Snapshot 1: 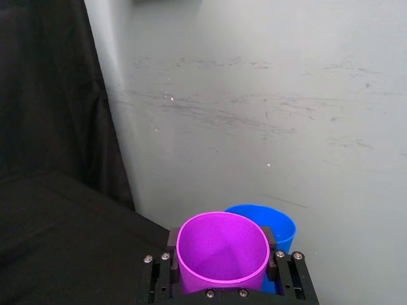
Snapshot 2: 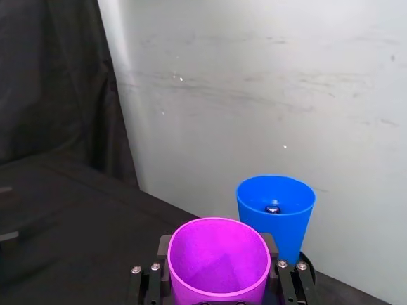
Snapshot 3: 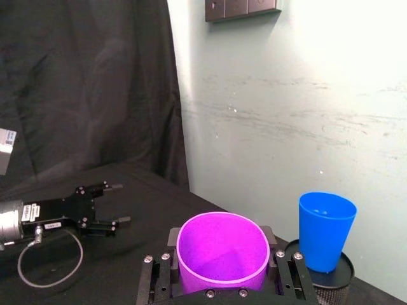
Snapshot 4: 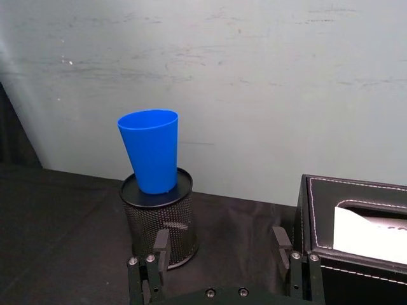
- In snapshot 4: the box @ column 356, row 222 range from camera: 0.223m
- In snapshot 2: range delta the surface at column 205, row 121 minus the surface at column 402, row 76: 0.306m
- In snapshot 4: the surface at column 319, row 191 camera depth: 0.270m
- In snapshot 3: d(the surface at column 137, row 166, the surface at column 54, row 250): 0.436m
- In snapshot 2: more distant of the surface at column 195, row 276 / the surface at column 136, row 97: the surface at column 136, row 97
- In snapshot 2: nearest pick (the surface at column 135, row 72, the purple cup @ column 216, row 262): the purple cup @ column 216, row 262
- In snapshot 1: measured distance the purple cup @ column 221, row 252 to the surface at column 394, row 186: 0.480m
